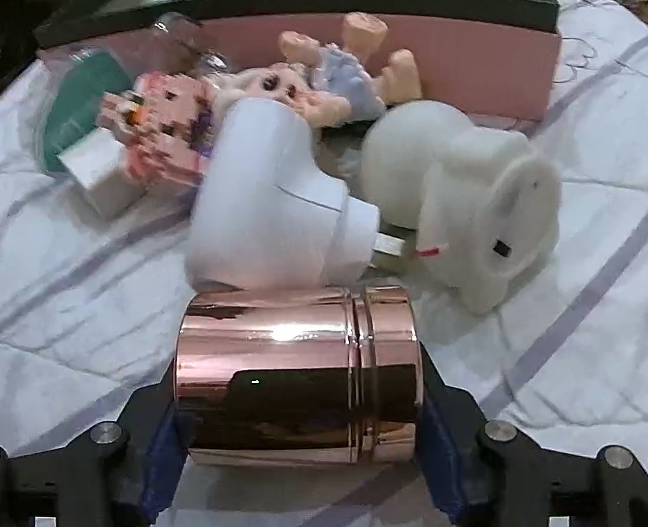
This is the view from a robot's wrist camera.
Q: is the point at (396, 333) nearer to camera compared to the point at (126, 333)
(yes/no)
A: yes
Q: What's the z-distance of the point at (580, 286) from the camera?
A: roughly 12.8 cm
Q: How far is the point at (19, 258) to the point at (580, 286)?
A: roughly 23.0 cm
Q: Not the pixel distance, the real one: how far is the point at (201, 509) from the point at (443, 284)?
A: roughly 10.1 cm
